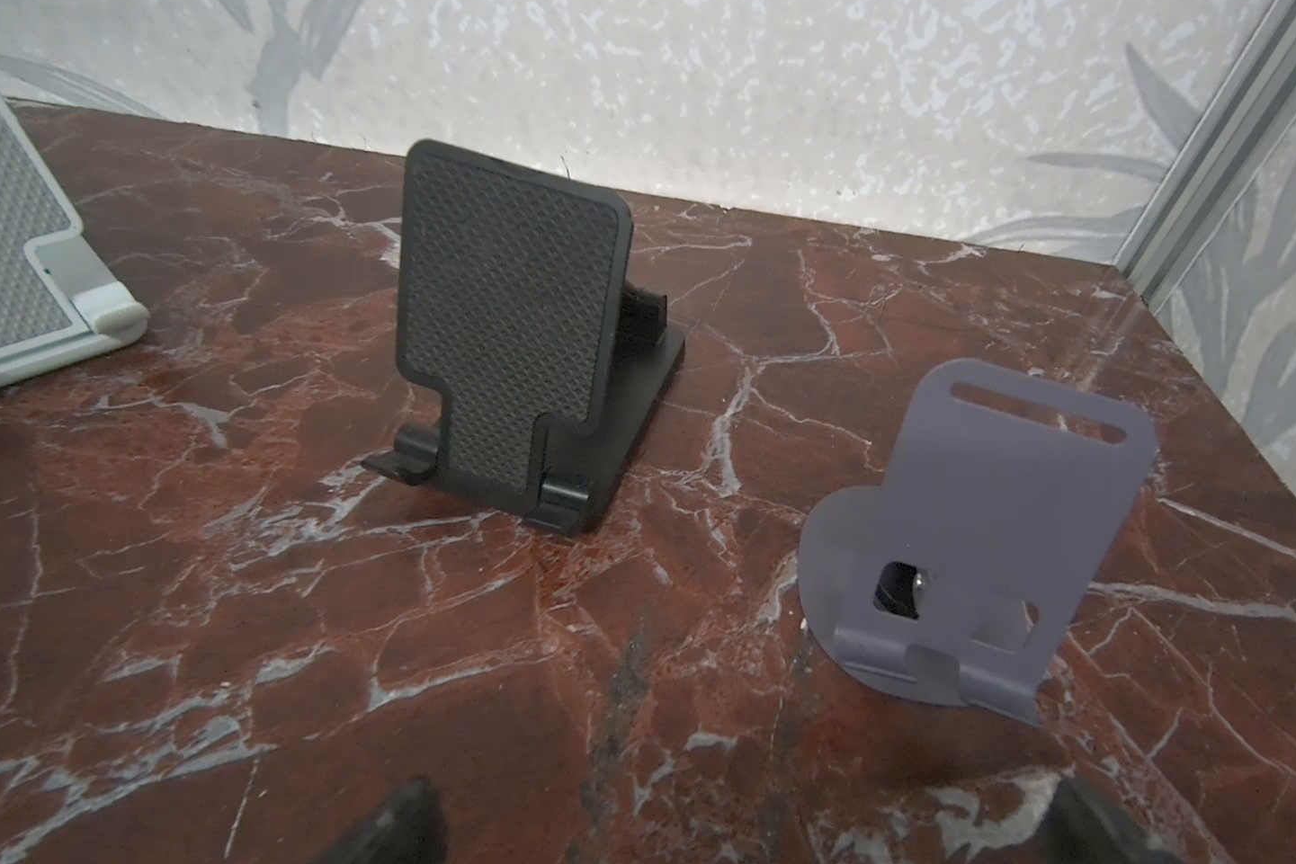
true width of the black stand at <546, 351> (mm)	103
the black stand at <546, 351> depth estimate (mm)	184
